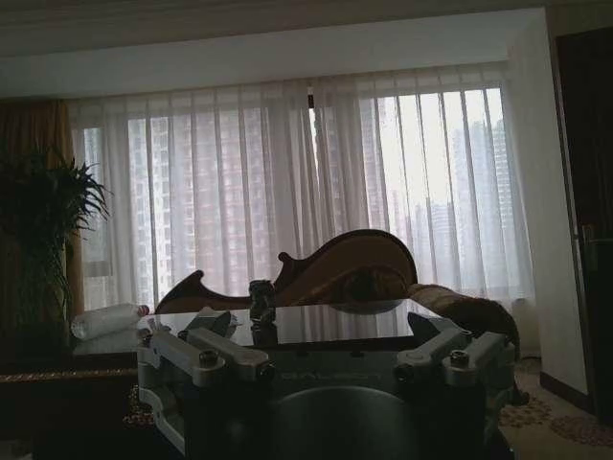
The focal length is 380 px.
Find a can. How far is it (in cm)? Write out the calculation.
Position in the image: (261, 298)
Edge pixels: (251, 302), (274, 301)
Size in pixels = √((274 − 251)² + (302 − 301)²) = 23 px
Real size ≈ 5.3 cm
Depth = focal length × real size ÷ size in pixels = 380 × 5.3 ÷ 23 = 87.6 cm
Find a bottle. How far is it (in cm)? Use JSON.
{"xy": [108, 321], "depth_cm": 85.5}
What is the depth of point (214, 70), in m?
2.55
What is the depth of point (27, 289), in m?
2.22
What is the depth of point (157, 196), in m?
2.98
